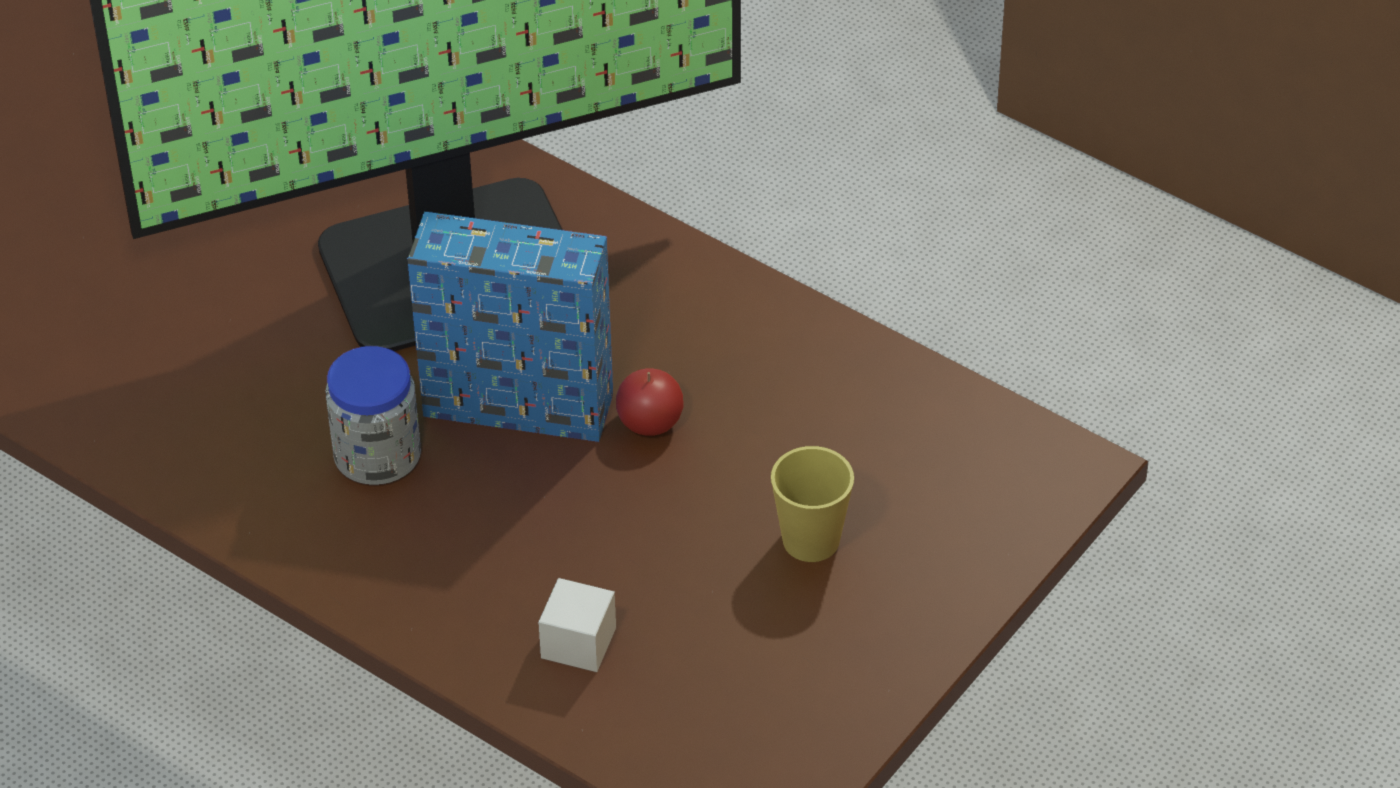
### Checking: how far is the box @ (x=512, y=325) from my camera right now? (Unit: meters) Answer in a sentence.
The box @ (x=512, y=325) has a depth from the camera of 3.12 m.

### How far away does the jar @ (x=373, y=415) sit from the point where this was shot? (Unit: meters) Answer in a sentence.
The camera's distance to the jar @ (x=373, y=415) comes out to 3.11 m.

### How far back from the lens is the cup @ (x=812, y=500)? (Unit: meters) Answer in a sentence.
Looking through the camera, the cup @ (x=812, y=500) is about 3.13 m away.

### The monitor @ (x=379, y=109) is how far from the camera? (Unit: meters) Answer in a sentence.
By my estimate, the monitor @ (x=379, y=109) is 3.18 m from the camera.

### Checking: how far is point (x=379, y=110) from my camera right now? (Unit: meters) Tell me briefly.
Point (x=379, y=110) is at a depth of 3.18 m.

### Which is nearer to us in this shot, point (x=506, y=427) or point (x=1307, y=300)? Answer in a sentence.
Of point (x=506, y=427) and point (x=1307, y=300), the shallower in depth is point (x=506, y=427).

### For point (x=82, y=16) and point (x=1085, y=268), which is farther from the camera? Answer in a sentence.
Of point (x=82, y=16) and point (x=1085, y=268), the one sitting further away is point (x=1085, y=268).

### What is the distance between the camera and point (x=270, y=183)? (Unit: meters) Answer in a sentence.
From the viewpoint of this photo, point (x=270, y=183) is 3.19 m away.

